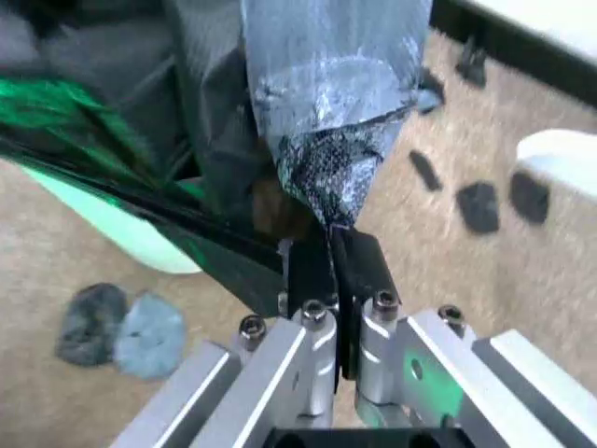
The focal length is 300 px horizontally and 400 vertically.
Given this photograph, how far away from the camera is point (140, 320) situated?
12.03 inches

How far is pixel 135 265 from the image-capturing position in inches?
12.70

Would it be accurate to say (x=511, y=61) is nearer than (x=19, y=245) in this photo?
No

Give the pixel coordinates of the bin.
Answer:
(111, 229)

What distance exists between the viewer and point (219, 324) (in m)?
0.320

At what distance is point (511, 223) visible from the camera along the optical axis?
1.375 feet

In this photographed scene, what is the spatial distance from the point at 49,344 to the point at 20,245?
0.088 metres

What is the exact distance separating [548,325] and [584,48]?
0.329m

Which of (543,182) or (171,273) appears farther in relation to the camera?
(543,182)

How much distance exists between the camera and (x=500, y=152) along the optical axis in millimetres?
450

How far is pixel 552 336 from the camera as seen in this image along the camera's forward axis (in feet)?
1.251

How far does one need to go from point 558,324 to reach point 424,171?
225 millimetres

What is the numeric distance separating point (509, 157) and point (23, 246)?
629 millimetres

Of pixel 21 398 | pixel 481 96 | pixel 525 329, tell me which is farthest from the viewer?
pixel 481 96

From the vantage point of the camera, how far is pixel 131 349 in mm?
297

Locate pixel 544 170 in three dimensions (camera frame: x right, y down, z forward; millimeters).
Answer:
(377, -62, 449)

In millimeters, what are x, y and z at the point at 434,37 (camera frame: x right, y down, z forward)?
(229, -230, 489)

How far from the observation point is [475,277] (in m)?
0.386
